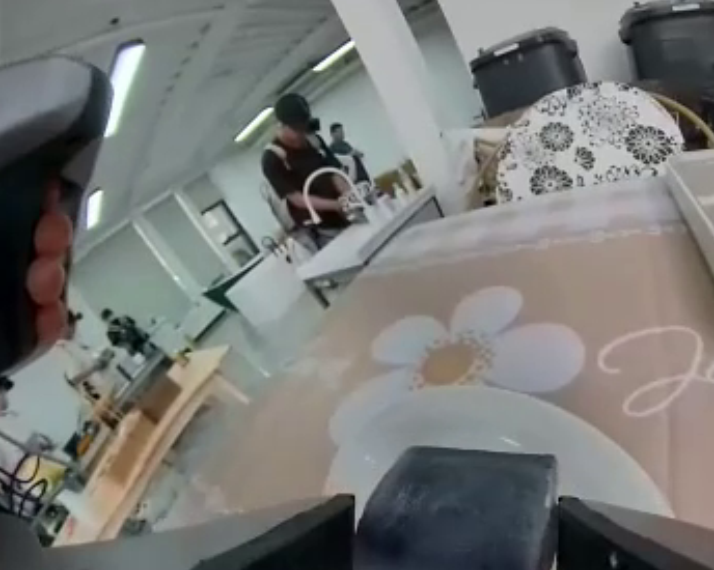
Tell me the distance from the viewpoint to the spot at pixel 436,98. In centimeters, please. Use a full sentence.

The spot at pixel 436,98 appears at a camera distance of 166.6 centimeters.

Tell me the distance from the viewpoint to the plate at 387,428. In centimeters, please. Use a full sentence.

The plate at 387,428 appears at a camera distance of 16.6 centimeters.

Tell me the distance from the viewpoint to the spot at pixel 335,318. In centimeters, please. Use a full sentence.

The spot at pixel 335,318 appears at a camera distance of 37.5 centimeters.

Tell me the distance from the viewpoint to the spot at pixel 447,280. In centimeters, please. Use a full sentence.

The spot at pixel 447,280 appears at a camera distance of 30.2 centimeters.

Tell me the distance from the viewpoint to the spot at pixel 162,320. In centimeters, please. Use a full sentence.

The spot at pixel 162,320 appears at a camera distance of 513.2 centimeters.

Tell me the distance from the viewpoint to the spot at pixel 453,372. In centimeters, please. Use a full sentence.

The spot at pixel 453,372 appears at a camera distance of 19.1 centimeters.

